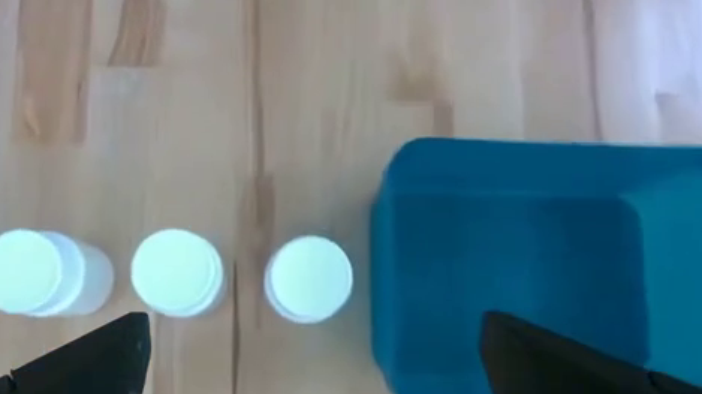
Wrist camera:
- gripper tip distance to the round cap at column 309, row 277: 10.5 cm.
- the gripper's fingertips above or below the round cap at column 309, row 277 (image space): Below.
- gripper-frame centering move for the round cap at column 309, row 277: 0.1 cm to the right and 2.9 cm down.
